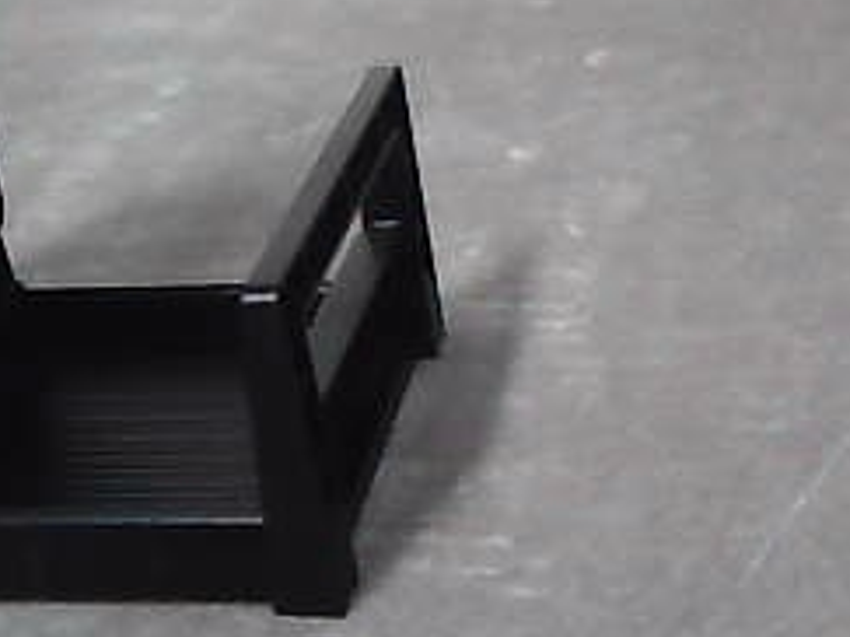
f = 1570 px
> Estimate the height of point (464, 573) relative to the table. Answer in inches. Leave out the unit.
0.0
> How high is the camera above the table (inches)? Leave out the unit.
8.5
